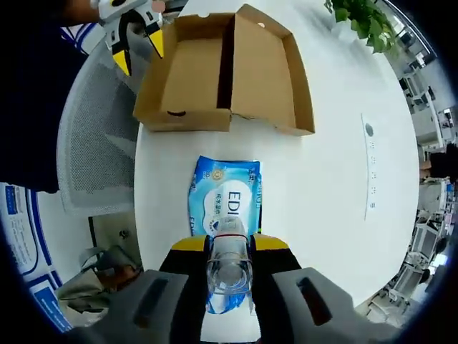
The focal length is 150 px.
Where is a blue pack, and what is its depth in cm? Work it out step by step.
Position in the image: (225, 189)
Opposite edges: (189, 195), (260, 201)
Span in pixels = √((260 − 189)² + (201 − 195)²) = 71 px
Physical span ≈ 11.5 cm
Distance from the camera = focal length × physical span ÷ span in pixels = 150 × 11.5 ÷ 71 = 24.3 cm
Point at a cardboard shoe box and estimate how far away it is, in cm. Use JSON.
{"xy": [227, 64], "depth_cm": 28.8}
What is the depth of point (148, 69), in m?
0.198
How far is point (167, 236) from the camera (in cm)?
26.6
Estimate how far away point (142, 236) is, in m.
0.265
